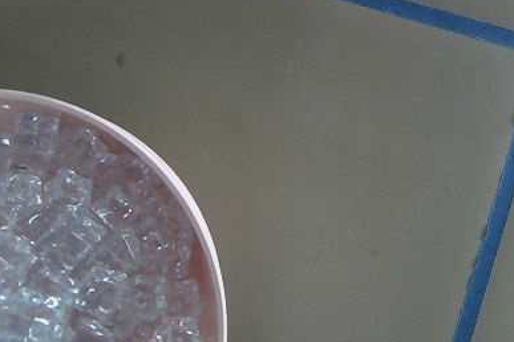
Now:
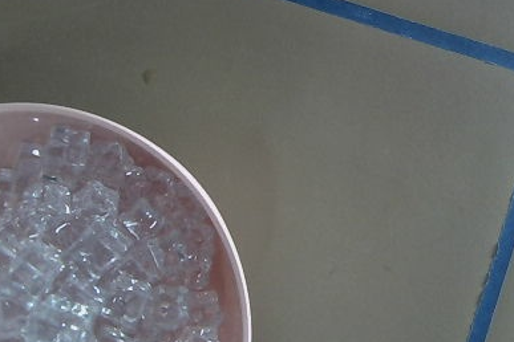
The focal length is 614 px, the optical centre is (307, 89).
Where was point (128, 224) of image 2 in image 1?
[101, 214]
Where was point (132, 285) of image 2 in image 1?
[107, 276]
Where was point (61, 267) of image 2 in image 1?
[33, 258]
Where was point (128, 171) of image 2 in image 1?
[101, 158]
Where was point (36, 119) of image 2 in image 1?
[5, 106]
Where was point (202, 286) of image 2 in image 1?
[181, 276]
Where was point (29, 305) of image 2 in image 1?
[1, 299]
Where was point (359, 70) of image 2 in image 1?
[340, 49]
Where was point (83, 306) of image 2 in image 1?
[55, 299]
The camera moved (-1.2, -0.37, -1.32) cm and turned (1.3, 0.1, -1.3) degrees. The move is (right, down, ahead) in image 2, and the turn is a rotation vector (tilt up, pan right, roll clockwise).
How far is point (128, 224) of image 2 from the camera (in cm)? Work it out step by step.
Same point in image 1: (101, 214)
Lens distortion: small
Without the rotation = (101, 214) rotated by (-1.3, -0.1, 1.3) degrees = (96, 224)
Disparity in x = 96 - 128 = -32 px
Pixels from centre = 96 - 307 = -211 px
Depth = (focal length · move right - pixels from centre · move ahead) / disparity = (614 · (-1.2) - (-211) · (-1.32)) / (-32) = (-736.8 - 278.52) / (-32) = -1015.32 / (-32) = 31.7 cm
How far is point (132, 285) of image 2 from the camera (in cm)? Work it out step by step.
Same point in image 1: (107, 276)
Lens distortion: small
Without the rotation = (107, 276) rotated by (-1.3, -0.1, 1.3) degrees = (100, 287)
Disparity in x = 100 - 132 = -32 px
Pixels from centre = 100 - 307 = -207 px
Depth = (focal length · move right - pixels from centre · move ahead) / disparity = (614 · (-1.2) - (-207) · (-1.32)) / (-32) = (-736.8 - 273.24) / (-32) = -1010.04 / (-32) = 31.6 cm
